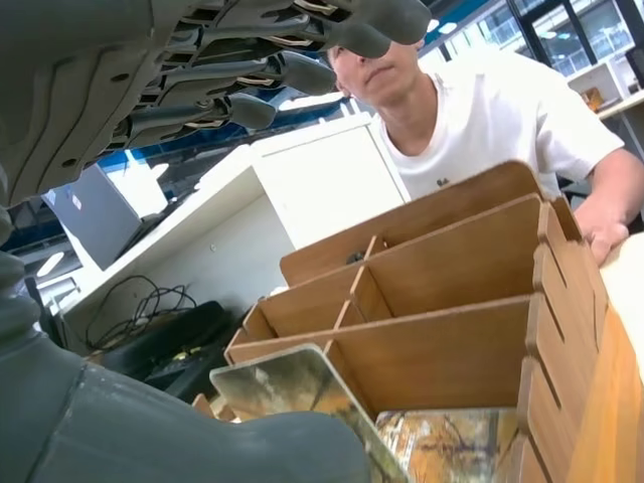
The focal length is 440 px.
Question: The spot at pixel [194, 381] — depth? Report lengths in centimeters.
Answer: About 48.9 cm.

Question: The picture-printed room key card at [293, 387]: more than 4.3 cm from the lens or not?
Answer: Yes.

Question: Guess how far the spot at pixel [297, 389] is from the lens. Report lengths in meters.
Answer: About 0.101 m.

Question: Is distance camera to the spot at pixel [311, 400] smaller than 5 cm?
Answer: No.

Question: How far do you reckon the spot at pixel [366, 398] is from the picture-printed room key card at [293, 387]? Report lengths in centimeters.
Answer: About 9.3 cm.

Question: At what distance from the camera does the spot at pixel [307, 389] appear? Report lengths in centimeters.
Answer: About 9.9 cm.

